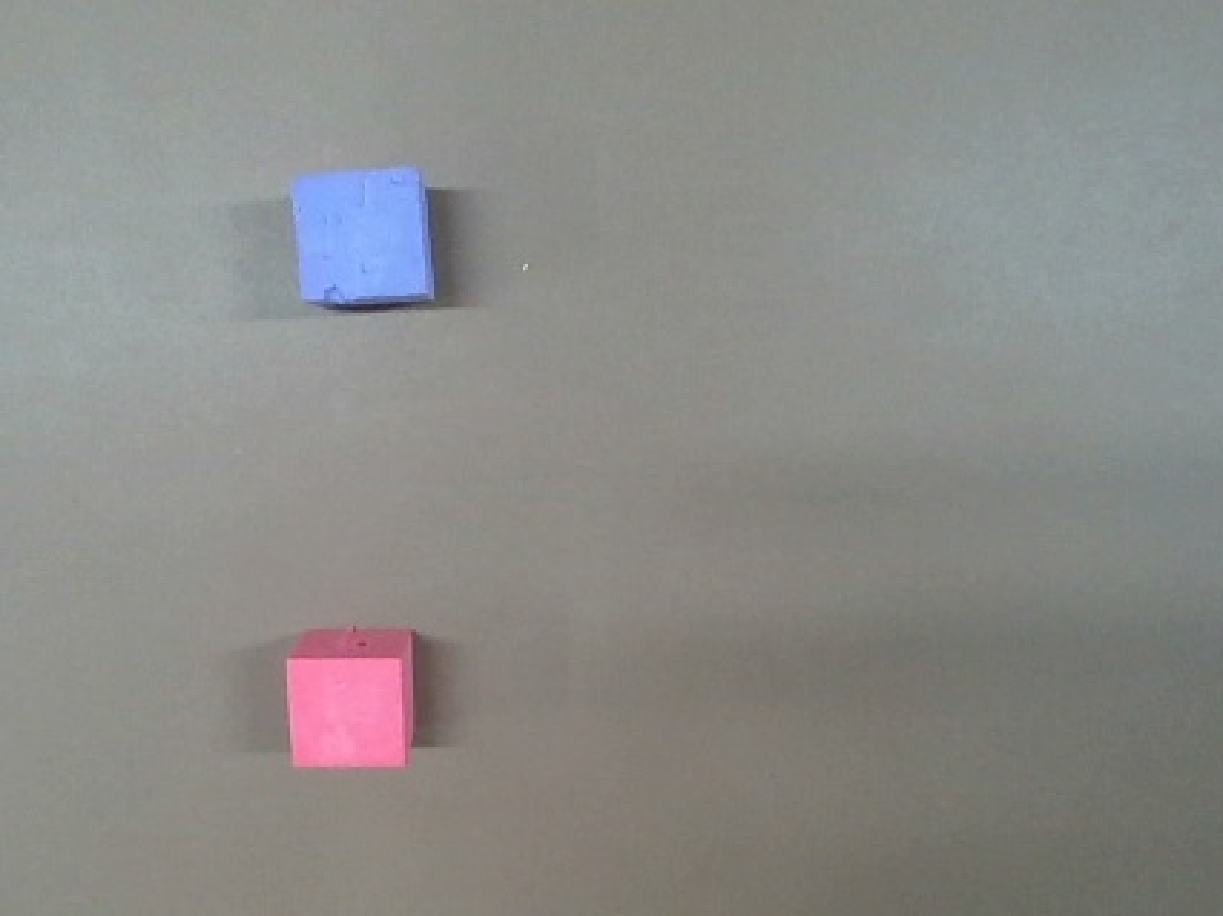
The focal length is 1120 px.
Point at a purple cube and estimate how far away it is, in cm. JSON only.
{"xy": [360, 236], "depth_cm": 52.9}
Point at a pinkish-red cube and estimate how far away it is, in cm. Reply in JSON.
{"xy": [348, 699], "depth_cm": 57.5}
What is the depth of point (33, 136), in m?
0.578
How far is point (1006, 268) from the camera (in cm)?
58.6
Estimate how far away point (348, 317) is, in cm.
59.5
